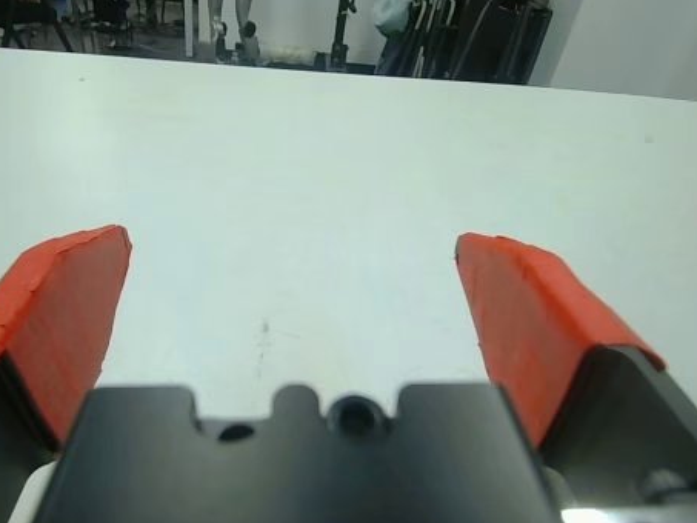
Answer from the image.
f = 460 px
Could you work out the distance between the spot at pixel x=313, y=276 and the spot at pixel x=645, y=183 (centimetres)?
35.2 cm

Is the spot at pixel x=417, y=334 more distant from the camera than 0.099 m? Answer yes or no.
yes

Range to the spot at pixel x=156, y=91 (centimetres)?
45.9 cm

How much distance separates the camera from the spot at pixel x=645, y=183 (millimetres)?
444 mm

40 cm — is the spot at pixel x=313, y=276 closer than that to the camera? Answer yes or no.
yes

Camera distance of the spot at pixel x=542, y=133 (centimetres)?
52.7 cm

